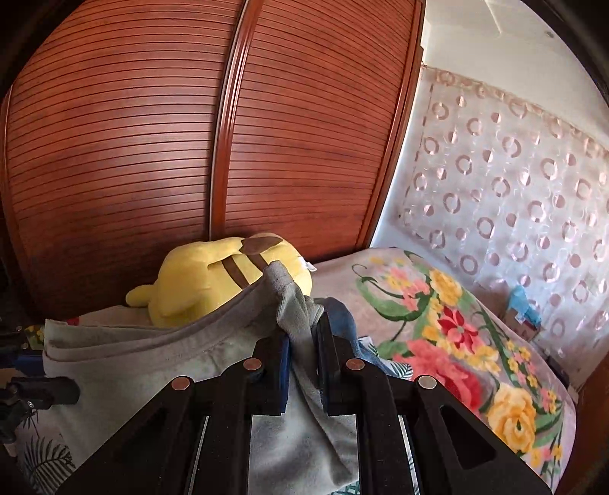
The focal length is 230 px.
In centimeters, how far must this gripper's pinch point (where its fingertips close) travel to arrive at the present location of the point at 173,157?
58.0

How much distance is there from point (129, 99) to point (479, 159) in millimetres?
1885

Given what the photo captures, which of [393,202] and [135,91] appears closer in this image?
[135,91]

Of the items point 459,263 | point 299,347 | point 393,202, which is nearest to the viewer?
point 299,347

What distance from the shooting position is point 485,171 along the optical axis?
1.231 meters

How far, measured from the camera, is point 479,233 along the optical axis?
1375mm

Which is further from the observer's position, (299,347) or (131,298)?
(131,298)

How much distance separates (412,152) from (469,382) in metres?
1.757

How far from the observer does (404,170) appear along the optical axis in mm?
1794

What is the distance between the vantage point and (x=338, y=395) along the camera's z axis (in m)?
0.069

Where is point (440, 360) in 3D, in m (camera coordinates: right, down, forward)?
(0.407, 0.282, 0.592)

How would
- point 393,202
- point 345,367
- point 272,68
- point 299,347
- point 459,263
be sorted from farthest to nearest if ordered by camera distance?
point 393,202
point 459,263
point 272,68
point 299,347
point 345,367

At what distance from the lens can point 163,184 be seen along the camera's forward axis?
527mm

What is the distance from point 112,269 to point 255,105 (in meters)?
0.599

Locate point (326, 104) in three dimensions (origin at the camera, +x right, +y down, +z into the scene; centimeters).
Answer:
(7.6, -49.6, 64.0)

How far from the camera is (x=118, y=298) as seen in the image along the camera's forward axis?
0.588 m

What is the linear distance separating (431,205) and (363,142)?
3.771 feet

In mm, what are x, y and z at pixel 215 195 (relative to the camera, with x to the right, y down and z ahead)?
(-231, -184, 606)

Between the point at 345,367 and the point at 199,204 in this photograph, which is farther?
the point at 199,204

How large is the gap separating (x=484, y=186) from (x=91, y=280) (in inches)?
82.05

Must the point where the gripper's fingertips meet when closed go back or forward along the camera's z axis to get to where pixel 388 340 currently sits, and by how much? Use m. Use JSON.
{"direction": "forward", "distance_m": 0.484}

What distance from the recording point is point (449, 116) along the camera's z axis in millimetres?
1324

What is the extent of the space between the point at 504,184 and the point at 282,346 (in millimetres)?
1799

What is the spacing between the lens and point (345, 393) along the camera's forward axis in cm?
6.9

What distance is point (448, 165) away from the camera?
1457mm

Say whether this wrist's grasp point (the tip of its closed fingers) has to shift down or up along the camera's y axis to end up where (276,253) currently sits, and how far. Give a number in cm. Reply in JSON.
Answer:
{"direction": "up", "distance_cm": 6.2}

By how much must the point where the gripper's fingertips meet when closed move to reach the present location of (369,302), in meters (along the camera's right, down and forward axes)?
(0.207, 0.081, 0.597)
